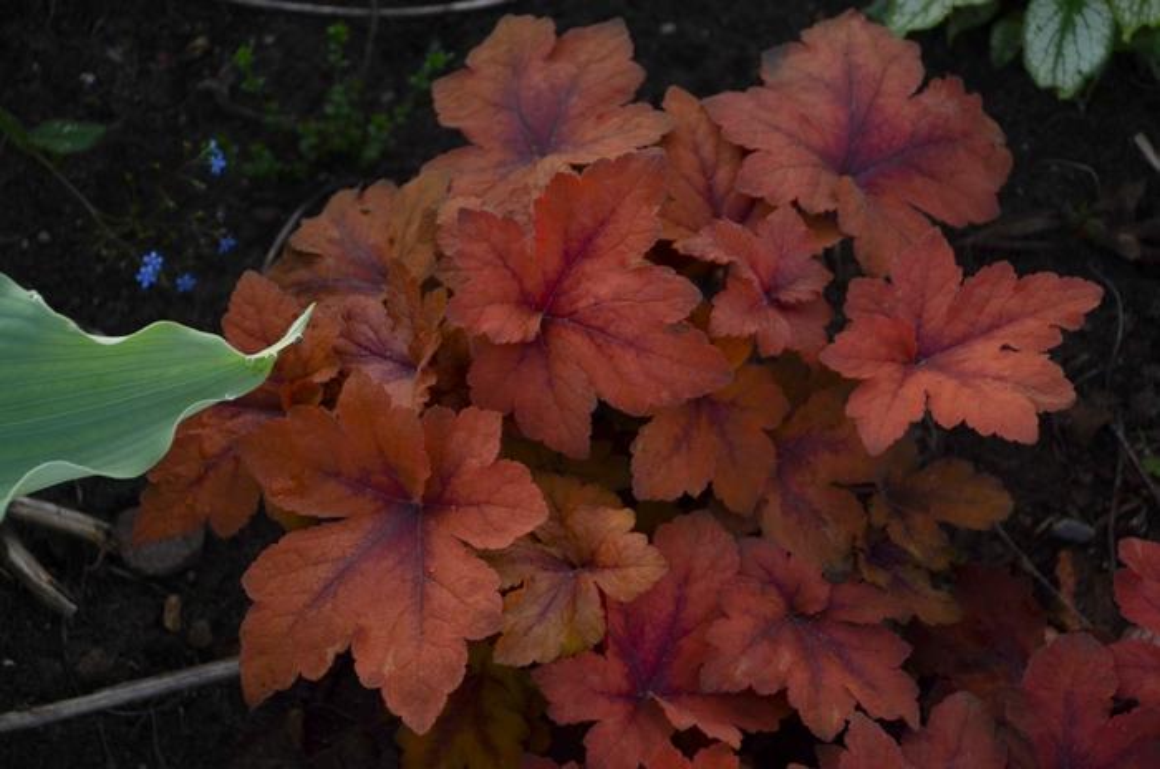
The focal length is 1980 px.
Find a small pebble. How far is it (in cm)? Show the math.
Pixel: (156, 551)
Endpoints: (116, 539), (196, 559)
Apparent span = √((196 − 116)² + (559 − 539)²) = 82 px
Actual span ≈ 2.7 cm
Depth = focal length × actual span ÷ apparent span = 1980 × 2.7 ÷ 82 = 65.2 cm
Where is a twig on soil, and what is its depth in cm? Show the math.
Pixel: (1114, 507)
Endpoints: (1109, 569), (1117, 418)
Apparent span = √((1117 − 1109)² + (569 − 418)²) = 151 px
Actual span ≈ 5.2 cm
Depth = focal length × actual span ÷ apparent span = 1980 × 5.2 ÷ 151 = 68.2 cm
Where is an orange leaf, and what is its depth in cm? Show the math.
Pixel: (381, 547)
Endpoints: (319, 677), (428, 411)
Apparent span = √((428 − 319)² + (677 − 411)²) = 287 px
Actual span ≈ 7.5 cm
Depth = focal length × actual span ÷ apparent span = 1980 × 7.5 ÷ 287 = 51.7 cm
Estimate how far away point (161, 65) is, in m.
0.751
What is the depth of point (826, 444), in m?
0.570
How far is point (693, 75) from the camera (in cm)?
74.7
